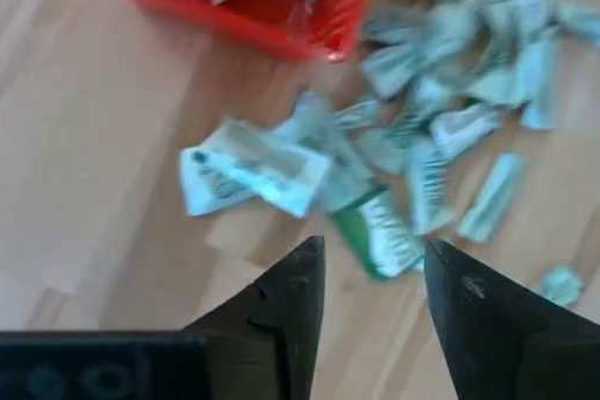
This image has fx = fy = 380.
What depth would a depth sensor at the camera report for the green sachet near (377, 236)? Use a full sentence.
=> The green sachet near (377, 236) has a depth from the camera of 0.219 m.
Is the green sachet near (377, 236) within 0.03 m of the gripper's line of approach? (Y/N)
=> N
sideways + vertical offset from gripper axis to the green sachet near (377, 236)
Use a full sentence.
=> Aligning the claw with the green sachet near (377, 236) in the gripper's frame takes 0.008 m right and 0.043 m down.
